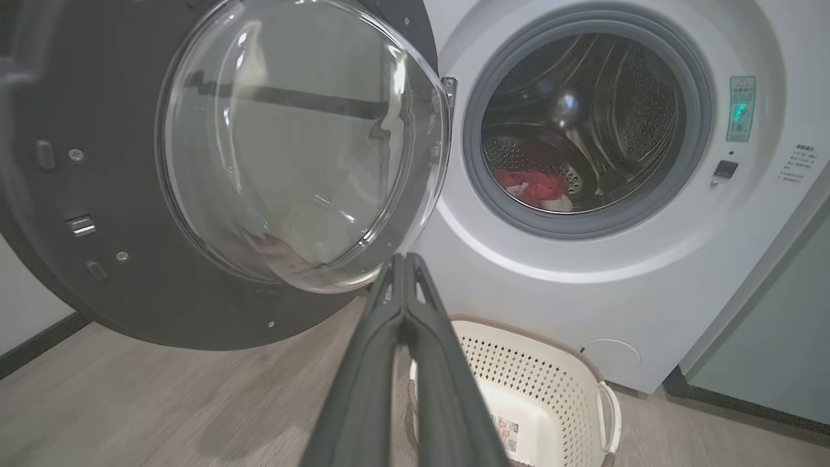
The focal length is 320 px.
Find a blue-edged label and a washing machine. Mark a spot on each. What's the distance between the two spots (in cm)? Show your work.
Blue-edged label: pixel (742, 83), depth ≈ 36.2 cm
Washing machine: pixel (563, 143), depth ≈ 75.5 cm
Gap across the image ≈ 4.6 cm
Depth gap = 75.5 - 36.2 = 39.3 cm
Total distance = sqrt(gap across the image^2 + depth gap^2) = sqrt(4.6^2 + 39.3^2) = 39.6 cm
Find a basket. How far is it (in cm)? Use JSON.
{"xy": [546, 391], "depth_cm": 59.7}
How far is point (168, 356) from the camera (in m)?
0.693
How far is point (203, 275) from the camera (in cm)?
28.6
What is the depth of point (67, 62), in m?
0.166
